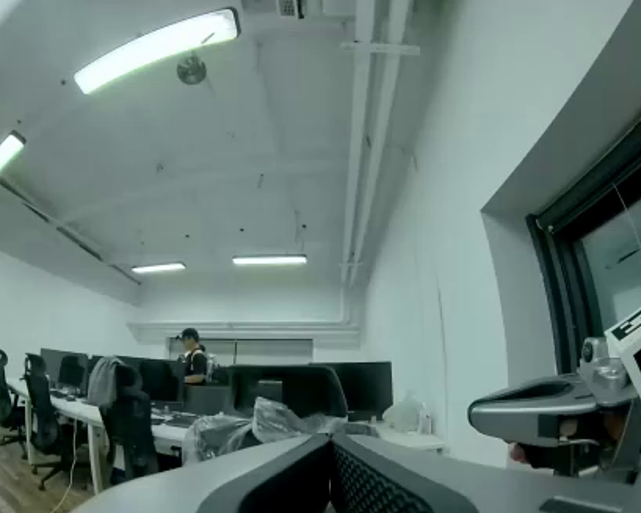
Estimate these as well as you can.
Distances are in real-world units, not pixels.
direct distance pixel column 499, row 378–pixel column 143, row 170: 4046 millimetres
measured depth of pixel column 499, row 378: 658 millimetres
pixel column 229, row 413 distance from lens: 525 millimetres
